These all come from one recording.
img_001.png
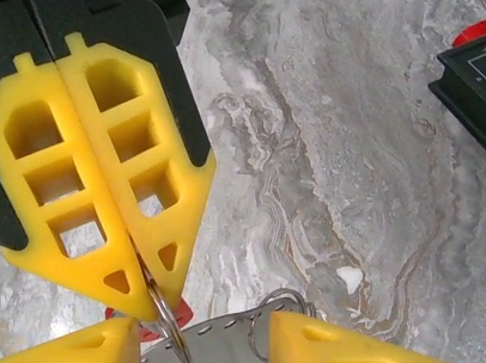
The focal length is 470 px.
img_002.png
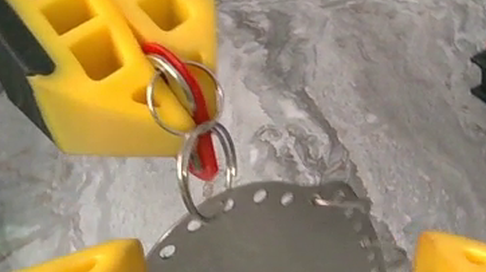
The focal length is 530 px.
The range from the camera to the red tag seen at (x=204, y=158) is 14cm.
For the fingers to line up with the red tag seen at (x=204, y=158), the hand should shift 2cm to the left.
